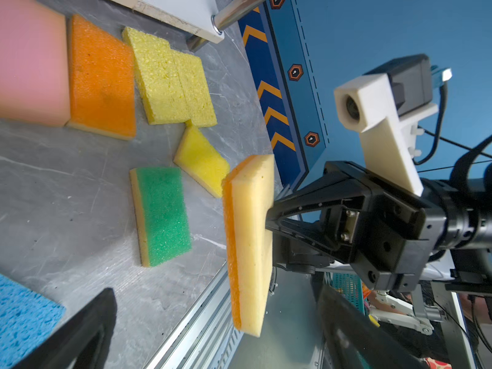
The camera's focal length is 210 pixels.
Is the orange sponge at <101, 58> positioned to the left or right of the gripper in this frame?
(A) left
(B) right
A

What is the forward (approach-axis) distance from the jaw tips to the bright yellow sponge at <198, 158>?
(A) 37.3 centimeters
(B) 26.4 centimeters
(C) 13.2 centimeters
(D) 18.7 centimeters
B

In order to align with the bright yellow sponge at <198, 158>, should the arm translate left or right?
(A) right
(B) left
B

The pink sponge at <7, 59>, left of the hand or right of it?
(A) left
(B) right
A

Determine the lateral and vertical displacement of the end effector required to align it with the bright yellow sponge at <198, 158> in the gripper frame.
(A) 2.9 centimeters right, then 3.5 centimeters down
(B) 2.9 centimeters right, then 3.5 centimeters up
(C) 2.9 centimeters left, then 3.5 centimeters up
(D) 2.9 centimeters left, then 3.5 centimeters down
D

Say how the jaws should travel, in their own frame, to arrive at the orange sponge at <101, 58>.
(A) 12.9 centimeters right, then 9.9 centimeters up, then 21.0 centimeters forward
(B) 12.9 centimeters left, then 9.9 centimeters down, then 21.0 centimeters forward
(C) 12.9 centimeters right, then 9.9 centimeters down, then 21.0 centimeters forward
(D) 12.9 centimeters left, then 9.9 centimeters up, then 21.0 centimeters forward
D

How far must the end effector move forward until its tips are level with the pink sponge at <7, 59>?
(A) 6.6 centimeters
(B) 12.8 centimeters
B

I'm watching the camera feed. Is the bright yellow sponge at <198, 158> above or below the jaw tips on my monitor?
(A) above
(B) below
A

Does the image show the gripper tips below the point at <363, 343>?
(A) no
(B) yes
A

